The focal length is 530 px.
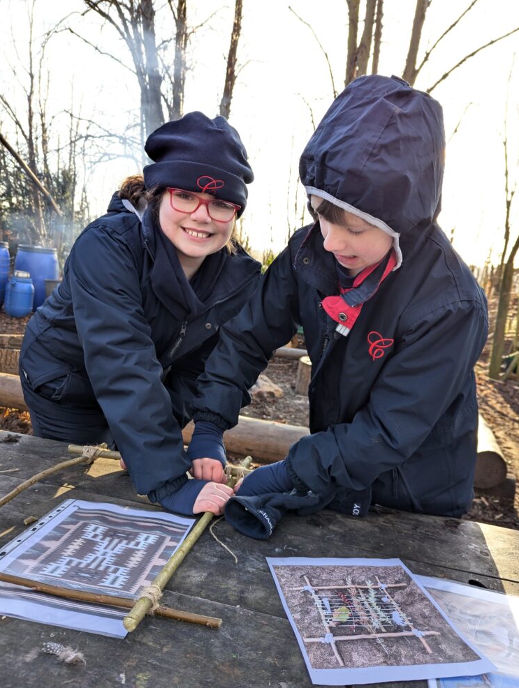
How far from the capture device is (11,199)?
10942 millimetres

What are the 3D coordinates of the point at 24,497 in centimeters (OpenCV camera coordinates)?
(-64, 42, 143)

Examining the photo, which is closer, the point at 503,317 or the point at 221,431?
the point at 221,431

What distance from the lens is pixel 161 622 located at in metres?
1.00

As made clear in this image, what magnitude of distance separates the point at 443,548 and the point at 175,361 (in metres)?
1.16

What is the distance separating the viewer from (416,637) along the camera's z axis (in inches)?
40.3

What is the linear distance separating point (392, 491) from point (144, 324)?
36.7 inches

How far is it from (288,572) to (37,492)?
2.45 feet

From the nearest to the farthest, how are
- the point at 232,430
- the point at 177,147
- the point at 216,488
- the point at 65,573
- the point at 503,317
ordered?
1. the point at 65,573
2. the point at 216,488
3. the point at 177,147
4. the point at 232,430
5. the point at 503,317

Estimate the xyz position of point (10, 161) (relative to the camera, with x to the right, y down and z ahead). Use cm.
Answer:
(-506, -372, 1071)

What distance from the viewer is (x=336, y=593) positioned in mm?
1141

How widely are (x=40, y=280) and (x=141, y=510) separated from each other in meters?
7.45

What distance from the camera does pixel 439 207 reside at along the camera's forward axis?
136 centimetres

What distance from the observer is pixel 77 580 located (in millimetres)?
1095

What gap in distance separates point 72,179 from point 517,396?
381 inches

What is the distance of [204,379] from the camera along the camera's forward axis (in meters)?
1.78

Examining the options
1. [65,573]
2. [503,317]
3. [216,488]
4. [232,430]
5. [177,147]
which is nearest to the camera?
[65,573]

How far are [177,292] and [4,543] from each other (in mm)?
920

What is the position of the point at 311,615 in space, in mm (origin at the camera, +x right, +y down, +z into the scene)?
(105, 552, 1064)

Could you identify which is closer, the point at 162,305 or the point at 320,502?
the point at 320,502

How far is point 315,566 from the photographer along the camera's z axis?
124 cm

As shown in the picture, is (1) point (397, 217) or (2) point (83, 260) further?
(2) point (83, 260)

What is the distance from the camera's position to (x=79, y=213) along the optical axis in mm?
11823
